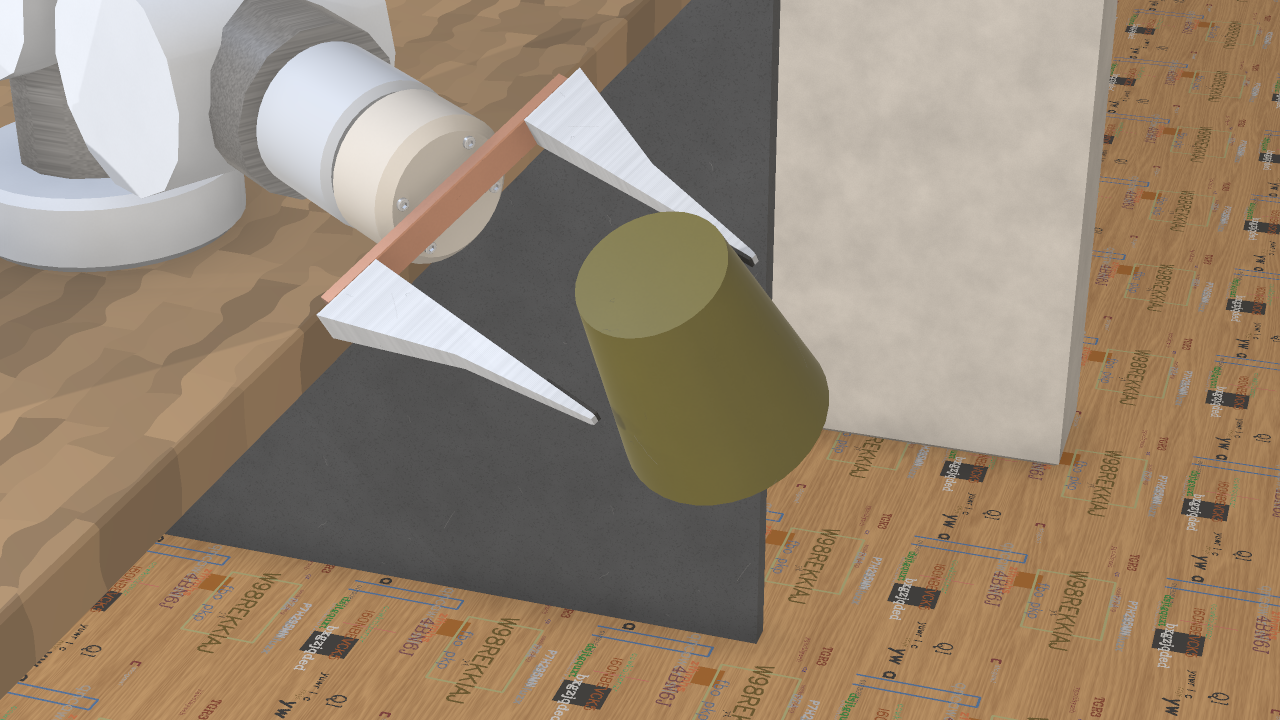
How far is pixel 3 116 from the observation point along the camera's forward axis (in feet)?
3.74

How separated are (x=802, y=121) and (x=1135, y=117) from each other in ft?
3.31

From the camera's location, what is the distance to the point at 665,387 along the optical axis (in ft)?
2.29

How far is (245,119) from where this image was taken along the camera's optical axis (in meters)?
0.85

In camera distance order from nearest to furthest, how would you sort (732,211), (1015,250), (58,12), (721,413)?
(721,413), (58,12), (732,211), (1015,250)

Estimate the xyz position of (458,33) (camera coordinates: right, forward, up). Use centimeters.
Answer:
(-10.3, 125.5, 18.6)

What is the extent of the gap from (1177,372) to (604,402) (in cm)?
74.6

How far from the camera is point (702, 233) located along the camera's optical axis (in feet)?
2.31

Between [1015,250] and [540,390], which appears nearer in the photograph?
[540,390]

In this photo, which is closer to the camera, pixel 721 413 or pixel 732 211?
pixel 721 413

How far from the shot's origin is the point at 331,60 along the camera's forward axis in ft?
2.75

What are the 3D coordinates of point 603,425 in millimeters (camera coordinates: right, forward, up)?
(-29, 1760, -52)

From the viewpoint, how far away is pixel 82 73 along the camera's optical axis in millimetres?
902

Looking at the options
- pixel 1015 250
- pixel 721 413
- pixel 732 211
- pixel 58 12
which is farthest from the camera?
pixel 1015 250

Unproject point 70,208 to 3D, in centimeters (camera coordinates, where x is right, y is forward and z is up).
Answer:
(-24.6, 95.4, 6.5)

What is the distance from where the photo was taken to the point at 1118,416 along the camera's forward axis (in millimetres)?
2147

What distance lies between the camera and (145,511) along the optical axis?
2.673 feet

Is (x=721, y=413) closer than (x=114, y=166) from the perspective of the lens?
Yes

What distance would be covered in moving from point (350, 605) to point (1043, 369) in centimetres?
66.4

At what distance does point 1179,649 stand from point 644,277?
1.21 m

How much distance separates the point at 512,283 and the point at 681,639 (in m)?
0.33

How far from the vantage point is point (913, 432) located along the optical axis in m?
2.09

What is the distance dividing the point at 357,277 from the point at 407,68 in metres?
0.43
